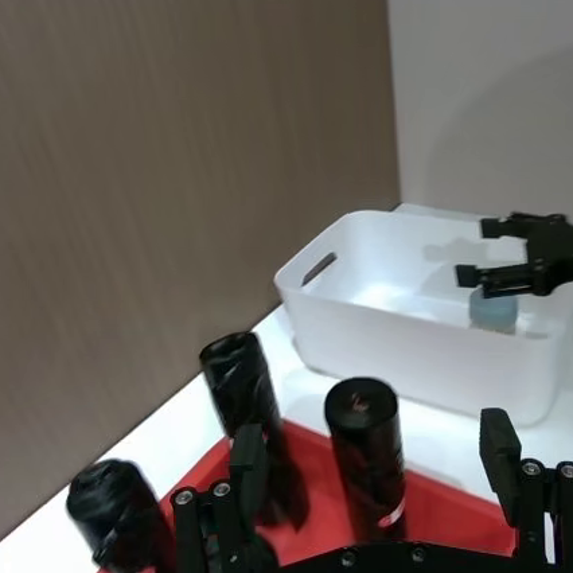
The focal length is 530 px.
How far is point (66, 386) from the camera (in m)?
0.478
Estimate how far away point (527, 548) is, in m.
0.142
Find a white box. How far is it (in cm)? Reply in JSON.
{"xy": [355, 331], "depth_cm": 51.8}
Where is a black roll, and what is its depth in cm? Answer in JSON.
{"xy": [362, 408], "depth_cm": 32.1}
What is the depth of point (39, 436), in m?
0.464
